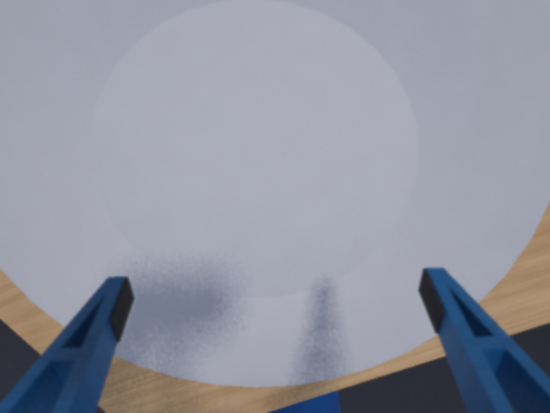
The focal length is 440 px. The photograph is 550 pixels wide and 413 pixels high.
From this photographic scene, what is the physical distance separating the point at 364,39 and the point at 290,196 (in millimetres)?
77

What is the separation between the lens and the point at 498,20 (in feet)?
0.524

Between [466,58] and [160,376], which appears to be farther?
[160,376]

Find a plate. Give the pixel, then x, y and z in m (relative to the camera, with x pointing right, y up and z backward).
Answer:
[252, 137], at (-0.010, 0.031, -0.194)

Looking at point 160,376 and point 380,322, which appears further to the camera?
point 160,376

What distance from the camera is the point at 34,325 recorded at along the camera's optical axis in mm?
258

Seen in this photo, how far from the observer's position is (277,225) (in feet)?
0.718

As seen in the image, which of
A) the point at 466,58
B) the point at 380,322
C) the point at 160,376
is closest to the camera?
the point at 466,58

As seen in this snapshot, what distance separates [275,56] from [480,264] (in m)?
0.141

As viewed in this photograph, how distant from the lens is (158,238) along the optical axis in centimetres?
22.2

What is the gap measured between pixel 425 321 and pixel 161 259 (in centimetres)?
14.4

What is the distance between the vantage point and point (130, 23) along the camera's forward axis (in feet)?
0.550

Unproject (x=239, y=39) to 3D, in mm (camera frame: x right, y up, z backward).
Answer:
(-14, 67, -173)

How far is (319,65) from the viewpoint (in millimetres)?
179

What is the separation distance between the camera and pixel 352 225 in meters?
0.219

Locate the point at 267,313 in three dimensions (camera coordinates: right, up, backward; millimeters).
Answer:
(-4, -60, -245)

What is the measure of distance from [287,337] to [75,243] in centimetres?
12.4

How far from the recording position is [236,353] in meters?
0.251
